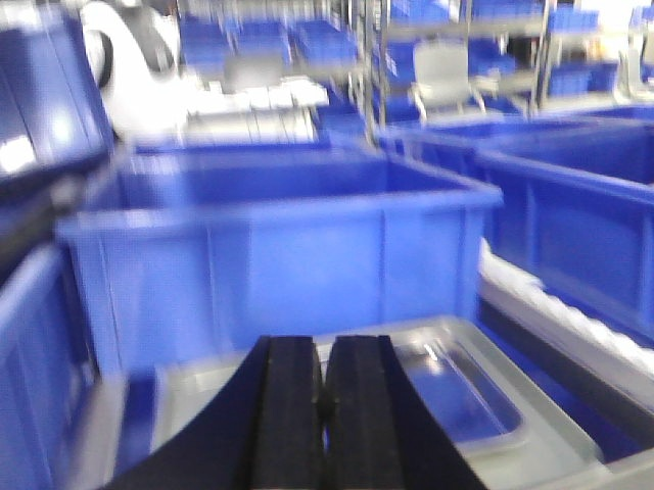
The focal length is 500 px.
Query: distance camera the spot at pixel x=245, y=148
Options: 218.1cm | 52.3cm | 25.6cm | 106.8cm
Result: 106.8cm
Query: distance camera the spot at pixel x=233, y=319
Options: 134.8cm | 86.1cm | 55.0cm | 211.2cm
Result: 55.0cm
Query: distance camera the spot at pixel x=81, y=88
Options: 27.7cm | 71.6cm | 44.5cm | 17.2cm
Result: 71.6cm
Query: distance camera the spot at pixel x=107, y=272
Options: 84.3cm | 29.8cm | 141.8cm | 50.1cm
Result: 50.1cm
